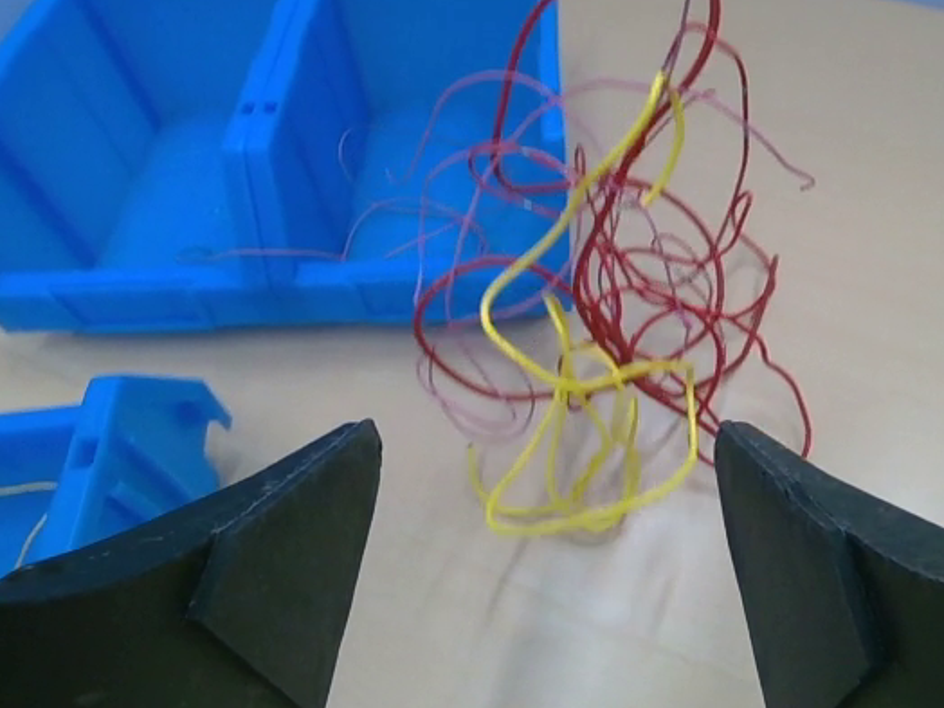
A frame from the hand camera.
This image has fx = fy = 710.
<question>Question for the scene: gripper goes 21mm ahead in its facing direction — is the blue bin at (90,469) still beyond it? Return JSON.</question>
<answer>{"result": true}</answer>
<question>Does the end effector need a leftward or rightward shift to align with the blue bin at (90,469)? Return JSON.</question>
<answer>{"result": "left"}</answer>
